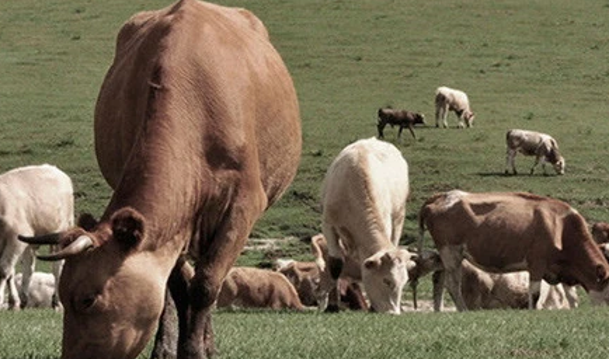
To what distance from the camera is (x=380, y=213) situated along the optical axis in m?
20.1

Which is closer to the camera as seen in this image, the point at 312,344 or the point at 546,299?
the point at 312,344

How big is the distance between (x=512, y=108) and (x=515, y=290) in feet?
81.3

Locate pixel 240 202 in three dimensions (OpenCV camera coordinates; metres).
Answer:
(-0.39, 0.14, 9.31)

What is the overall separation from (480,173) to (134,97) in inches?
1176

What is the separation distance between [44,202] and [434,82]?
30912mm

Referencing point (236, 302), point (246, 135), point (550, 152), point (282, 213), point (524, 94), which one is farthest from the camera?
point (524, 94)

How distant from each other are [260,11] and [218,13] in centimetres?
4928

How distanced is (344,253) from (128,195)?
12.1 metres

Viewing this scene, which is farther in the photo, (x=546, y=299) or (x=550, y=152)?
(x=550, y=152)

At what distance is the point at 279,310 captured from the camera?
21.7 metres

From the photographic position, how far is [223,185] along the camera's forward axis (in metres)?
9.22

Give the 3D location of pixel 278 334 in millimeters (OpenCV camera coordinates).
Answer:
(-218, 1300, 12710)

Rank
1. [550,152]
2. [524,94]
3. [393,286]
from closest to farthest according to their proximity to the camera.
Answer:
1. [393,286]
2. [550,152]
3. [524,94]

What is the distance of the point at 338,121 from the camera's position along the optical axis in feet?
147

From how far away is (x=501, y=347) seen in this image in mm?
11667

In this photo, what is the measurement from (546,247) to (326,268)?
3108 millimetres

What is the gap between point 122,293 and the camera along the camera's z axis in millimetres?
8568

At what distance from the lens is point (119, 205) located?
8.83 metres

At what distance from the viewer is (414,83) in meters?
50.9

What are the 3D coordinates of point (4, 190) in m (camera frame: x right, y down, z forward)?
(-4.16, 0.15, 21.03)

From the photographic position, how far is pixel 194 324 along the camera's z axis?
31.1 feet

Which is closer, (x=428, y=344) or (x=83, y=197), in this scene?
(x=428, y=344)
